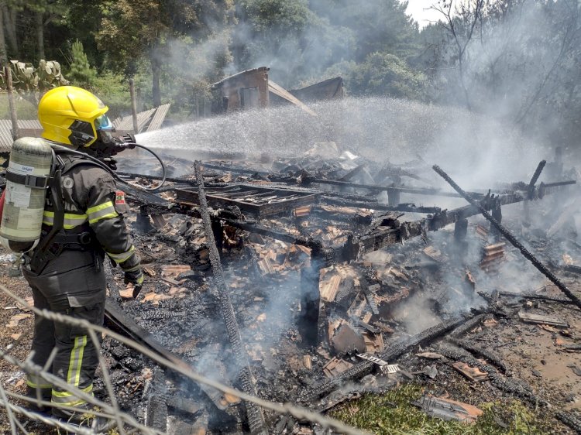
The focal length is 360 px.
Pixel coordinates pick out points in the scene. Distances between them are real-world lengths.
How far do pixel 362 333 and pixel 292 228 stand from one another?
3746 millimetres

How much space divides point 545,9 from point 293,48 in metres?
30.5

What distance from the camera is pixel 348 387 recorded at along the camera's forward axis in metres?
3.72

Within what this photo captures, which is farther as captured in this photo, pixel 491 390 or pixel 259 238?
pixel 259 238

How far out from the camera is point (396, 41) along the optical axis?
49.0 meters

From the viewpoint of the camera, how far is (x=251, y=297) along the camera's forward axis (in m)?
5.64

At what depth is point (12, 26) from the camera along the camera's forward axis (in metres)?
26.5

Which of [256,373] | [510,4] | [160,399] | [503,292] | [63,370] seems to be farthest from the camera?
[510,4]

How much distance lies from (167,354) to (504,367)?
3705 millimetres

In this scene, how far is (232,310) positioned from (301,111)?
20.6 meters

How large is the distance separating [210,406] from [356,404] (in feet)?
4.55

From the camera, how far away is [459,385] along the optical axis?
150 inches

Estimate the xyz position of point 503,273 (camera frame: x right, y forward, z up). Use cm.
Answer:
(432, 741, -114)

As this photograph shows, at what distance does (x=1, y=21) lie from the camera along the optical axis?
83.5 ft

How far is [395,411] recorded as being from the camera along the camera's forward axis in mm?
3322

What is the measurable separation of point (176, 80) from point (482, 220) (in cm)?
2722

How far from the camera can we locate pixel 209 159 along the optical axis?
17922 mm

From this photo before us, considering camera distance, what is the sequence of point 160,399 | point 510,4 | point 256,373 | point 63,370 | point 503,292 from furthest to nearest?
1. point 510,4
2. point 503,292
3. point 256,373
4. point 160,399
5. point 63,370

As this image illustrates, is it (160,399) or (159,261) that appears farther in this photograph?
(159,261)

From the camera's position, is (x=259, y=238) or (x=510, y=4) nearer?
(x=259, y=238)

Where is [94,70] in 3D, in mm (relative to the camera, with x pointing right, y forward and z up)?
(-13628, 25281, 10188)

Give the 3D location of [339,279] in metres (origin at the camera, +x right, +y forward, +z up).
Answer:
(0.79, 5.82, -1.00)

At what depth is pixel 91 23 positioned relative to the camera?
27.8 metres
